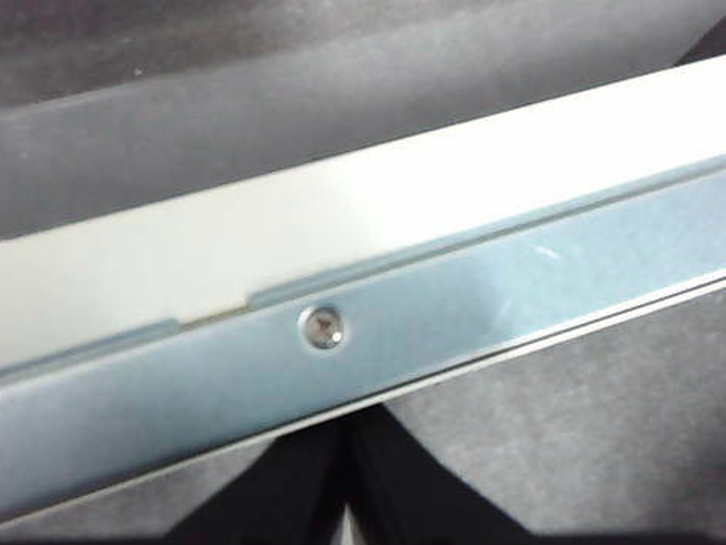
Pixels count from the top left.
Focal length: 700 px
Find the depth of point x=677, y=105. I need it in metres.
0.117 m
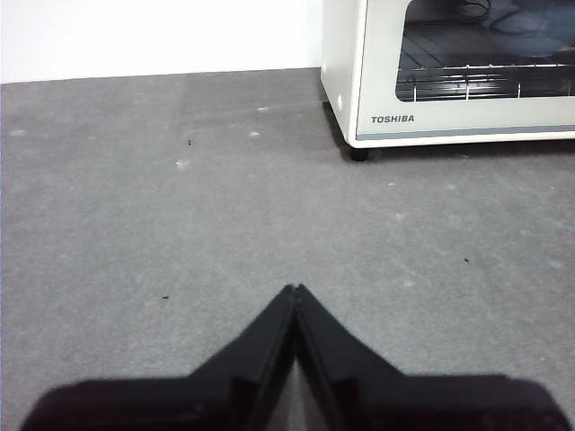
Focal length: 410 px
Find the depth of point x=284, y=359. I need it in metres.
0.100 m
